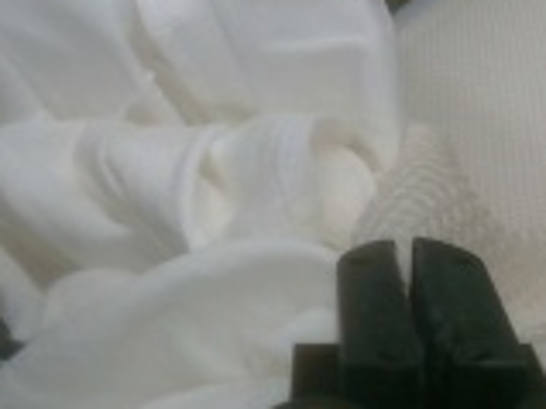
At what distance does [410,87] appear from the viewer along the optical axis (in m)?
0.382

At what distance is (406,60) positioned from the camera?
395 mm

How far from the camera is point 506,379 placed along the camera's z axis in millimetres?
73

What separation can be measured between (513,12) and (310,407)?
1.260ft

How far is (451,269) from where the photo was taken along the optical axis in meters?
0.095

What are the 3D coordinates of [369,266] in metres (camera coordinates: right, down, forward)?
(0.013, 0.008, 0.100)

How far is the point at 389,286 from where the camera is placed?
0.093 meters

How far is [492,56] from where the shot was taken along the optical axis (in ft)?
1.279

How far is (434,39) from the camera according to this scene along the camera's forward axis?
1.318ft

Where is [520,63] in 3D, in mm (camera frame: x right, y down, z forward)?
(129, -73, 385)

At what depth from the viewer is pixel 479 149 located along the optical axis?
1.147 feet

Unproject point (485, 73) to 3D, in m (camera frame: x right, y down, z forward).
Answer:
(0.110, -0.067, 0.382)

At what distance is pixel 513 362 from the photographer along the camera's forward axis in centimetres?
7.3
